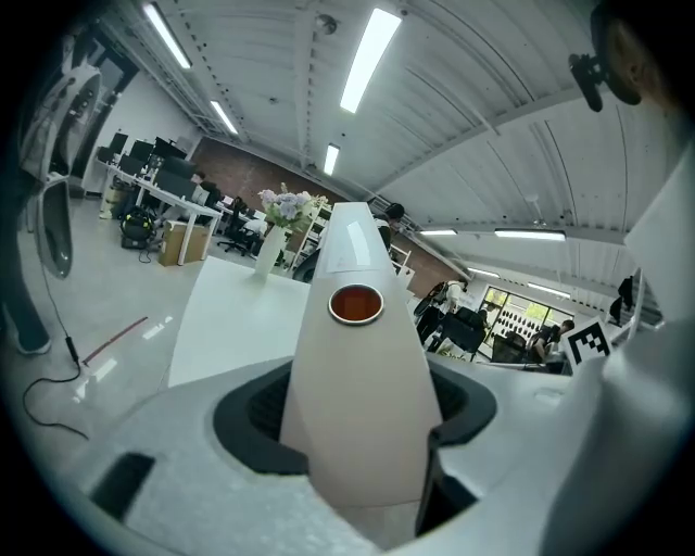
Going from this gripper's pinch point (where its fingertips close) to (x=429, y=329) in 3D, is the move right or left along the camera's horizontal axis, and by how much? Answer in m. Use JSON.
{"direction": "right", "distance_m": 1.449}

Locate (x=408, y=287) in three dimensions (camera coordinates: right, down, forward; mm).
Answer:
(1887, 399, 5218)

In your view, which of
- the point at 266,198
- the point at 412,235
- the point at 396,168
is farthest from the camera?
the point at 412,235

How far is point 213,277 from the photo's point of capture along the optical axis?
1.327 ft

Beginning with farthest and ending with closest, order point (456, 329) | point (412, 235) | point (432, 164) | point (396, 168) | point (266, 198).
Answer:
point (412, 235)
point (396, 168)
point (432, 164)
point (456, 329)
point (266, 198)

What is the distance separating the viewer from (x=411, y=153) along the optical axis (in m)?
2.16

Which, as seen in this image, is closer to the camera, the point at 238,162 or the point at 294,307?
the point at 294,307

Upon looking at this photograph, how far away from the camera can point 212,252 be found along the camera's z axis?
248.2cm

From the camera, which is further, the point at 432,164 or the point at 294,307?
the point at 432,164

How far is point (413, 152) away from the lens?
2.12 meters

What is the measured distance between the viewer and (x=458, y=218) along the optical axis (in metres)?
3.26

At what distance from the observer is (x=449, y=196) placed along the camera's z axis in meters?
2.71

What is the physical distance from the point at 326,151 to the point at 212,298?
13.048 ft

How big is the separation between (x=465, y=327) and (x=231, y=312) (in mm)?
1953

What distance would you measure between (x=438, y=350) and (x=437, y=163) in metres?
2.59

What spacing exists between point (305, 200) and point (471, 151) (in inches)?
90.76

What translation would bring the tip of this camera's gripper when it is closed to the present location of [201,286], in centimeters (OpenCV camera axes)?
(-39.3, -2.5, 22.4)

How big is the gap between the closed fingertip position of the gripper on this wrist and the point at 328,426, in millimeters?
56

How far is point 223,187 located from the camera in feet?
11.95

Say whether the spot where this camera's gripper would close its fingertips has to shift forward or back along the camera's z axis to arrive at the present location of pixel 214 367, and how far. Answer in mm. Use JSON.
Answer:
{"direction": "forward", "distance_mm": 68}

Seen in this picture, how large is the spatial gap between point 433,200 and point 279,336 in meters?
3.84

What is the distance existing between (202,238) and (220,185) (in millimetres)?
3197

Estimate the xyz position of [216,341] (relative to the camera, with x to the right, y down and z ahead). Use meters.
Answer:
(-0.231, 0.114, 0.224)

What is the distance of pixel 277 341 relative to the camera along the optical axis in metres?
0.32

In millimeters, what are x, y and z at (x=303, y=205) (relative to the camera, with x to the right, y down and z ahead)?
(-180, -260, 575)

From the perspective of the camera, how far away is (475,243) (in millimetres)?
3882

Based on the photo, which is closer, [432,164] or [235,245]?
[432,164]
